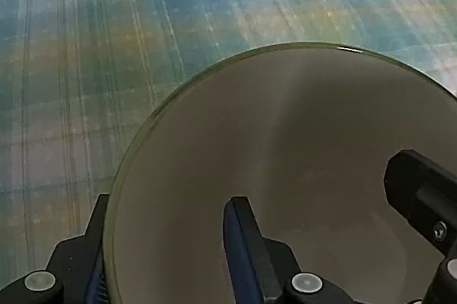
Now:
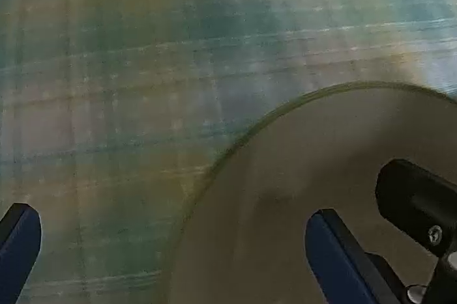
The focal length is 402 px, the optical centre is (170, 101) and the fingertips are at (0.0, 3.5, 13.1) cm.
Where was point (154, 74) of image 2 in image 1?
[144, 113]
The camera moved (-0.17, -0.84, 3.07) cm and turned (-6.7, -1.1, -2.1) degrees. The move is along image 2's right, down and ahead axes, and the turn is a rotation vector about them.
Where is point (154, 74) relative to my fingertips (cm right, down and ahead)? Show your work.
Same point in image 1: (144, 113)
Lens distortion: small
With the camera's turn undone = (144, 113) rotated by (6.7, 1.1, 2.1) degrees = (152, 65)
Parallax in y = 65 - 74 = -9 px, too small to triangulate
Depth ≈ 23.4 cm
Right of the camera = (x - centre x) * depth / focal length = (154 - 170) * 23.4 / 402 = -0.9 cm
Down from the camera = (y - centre y) * depth / focal length = (74 - 101) * 23.4 / 402 = -1.6 cm
Offset = (right, down, depth) - fingertips = (-0.9, -1.6, 23.4) - (0.0, 3.5, 13.1) = (-0.9, -5.1, 10.3) cm
Between the fingers? no
